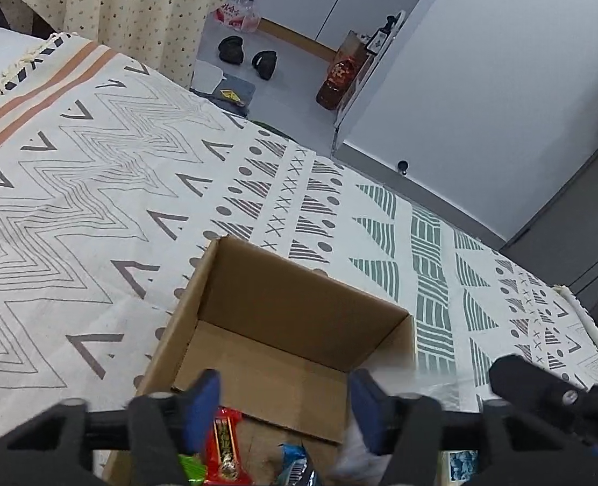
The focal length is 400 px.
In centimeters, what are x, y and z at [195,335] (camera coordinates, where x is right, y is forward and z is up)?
(-8.0, 29.7, -7.0)

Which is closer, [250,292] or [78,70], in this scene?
[250,292]

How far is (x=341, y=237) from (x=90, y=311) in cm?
29.8

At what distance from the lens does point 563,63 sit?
3.660 feet

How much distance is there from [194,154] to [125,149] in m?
0.09

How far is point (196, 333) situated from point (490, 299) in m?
0.43

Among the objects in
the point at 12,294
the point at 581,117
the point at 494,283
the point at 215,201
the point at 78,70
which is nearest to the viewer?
the point at 12,294

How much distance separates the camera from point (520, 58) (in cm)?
116.5

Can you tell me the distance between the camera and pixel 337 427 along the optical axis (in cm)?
28.2

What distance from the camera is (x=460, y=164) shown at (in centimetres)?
149.5

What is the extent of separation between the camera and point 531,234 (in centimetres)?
153.8

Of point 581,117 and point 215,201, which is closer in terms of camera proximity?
point 215,201

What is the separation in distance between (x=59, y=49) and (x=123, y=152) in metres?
0.24

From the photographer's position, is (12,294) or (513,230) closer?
(12,294)

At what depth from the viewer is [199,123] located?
51.5cm

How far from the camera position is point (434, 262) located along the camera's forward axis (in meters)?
0.53

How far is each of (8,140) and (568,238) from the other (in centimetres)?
167.0

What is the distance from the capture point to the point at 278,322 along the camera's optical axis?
29.7cm

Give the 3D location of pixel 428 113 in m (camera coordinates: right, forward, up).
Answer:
(0.486, 1.402, 0.495)

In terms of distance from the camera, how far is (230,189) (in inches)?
18.19

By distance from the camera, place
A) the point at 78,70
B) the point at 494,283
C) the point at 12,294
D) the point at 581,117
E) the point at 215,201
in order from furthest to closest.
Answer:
1. the point at 581,117
2. the point at 494,283
3. the point at 78,70
4. the point at 215,201
5. the point at 12,294

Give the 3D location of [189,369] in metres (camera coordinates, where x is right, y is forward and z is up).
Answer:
(-0.079, 0.272, -0.091)

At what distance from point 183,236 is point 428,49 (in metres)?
1.24
